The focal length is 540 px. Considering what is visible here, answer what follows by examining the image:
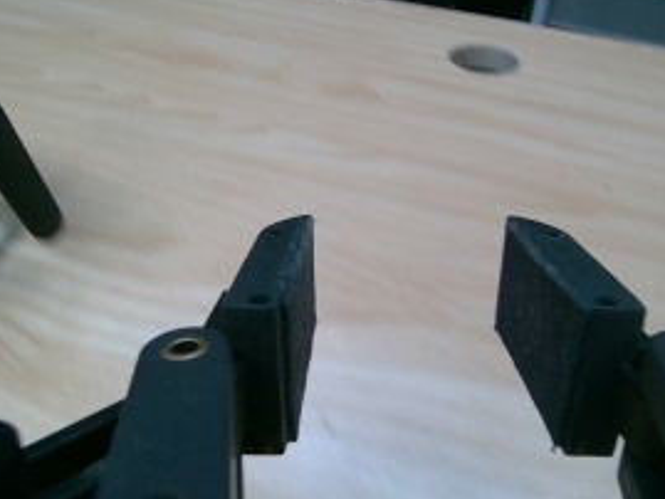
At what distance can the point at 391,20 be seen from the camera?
424 millimetres

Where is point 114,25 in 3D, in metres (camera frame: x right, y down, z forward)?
(-0.165, -0.171, 0.415)

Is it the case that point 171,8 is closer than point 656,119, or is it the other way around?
point 656,119

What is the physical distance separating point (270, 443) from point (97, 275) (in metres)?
0.166

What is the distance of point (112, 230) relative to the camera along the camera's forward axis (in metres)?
0.241

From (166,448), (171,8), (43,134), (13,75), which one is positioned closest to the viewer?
(166,448)

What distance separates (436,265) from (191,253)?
103 mm

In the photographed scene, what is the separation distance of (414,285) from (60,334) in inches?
5.22

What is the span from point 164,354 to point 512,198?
0.219 m

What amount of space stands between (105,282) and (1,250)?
52 mm

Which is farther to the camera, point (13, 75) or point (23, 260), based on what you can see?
point (13, 75)

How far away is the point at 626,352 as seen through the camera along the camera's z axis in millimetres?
72

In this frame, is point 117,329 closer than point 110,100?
Yes

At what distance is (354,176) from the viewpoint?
269mm

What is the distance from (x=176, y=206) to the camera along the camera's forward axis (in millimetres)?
253

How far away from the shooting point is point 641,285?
0.701 ft

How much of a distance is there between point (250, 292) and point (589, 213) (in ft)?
0.713

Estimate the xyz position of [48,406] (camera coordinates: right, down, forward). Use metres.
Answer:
(-0.091, 0.050, 0.178)

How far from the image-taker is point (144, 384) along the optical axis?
64mm

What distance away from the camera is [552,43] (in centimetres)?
39.4

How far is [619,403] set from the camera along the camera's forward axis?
7.3 centimetres

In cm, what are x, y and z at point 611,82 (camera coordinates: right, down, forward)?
(18.8, -11.2, 34.7)

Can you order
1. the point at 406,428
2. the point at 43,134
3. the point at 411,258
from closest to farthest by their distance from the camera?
the point at 406,428
the point at 411,258
the point at 43,134
